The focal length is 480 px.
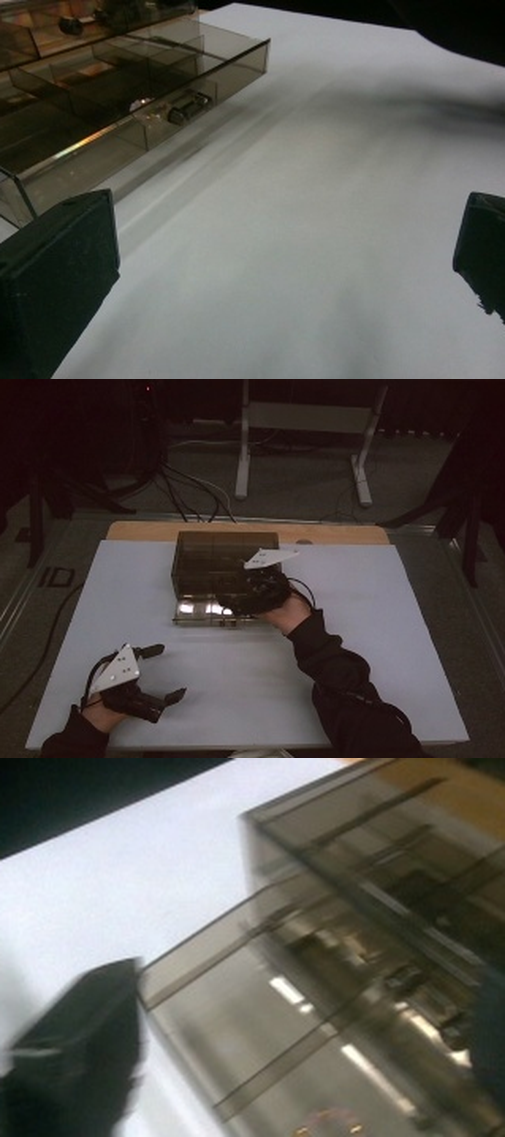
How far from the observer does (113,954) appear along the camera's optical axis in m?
0.315

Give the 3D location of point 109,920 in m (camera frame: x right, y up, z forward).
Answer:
(-0.101, 0.019, 0.339)

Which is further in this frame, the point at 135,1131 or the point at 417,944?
the point at 135,1131

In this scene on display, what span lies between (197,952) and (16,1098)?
177 millimetres

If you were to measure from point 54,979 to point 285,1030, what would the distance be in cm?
15.4

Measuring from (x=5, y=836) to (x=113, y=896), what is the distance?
0.190m

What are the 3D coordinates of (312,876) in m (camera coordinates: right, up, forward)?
(0.024, 0.029, 0.198)

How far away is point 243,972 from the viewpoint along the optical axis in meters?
0.291

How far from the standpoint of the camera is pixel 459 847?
28.3 centimetres

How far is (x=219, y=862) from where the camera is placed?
0.372 meters

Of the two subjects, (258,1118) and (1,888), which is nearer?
(258,1118)

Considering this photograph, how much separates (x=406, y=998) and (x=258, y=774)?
336 mm

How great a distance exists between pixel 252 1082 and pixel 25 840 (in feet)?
1.222

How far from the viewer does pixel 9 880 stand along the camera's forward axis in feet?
1.262

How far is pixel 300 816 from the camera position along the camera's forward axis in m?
0.228

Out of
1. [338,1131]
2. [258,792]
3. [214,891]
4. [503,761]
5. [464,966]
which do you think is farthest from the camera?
[258,792]

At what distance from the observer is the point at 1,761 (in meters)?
0.448

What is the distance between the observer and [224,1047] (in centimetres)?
25.7

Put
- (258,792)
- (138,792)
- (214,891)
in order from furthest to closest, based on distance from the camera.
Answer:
(138,792), (258,792), (214,891)

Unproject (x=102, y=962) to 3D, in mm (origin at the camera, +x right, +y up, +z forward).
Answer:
(-97, -10, 312)

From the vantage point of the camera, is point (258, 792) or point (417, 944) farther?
point (258, 792)

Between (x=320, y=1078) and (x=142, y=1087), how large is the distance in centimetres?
9.2

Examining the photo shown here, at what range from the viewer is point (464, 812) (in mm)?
273
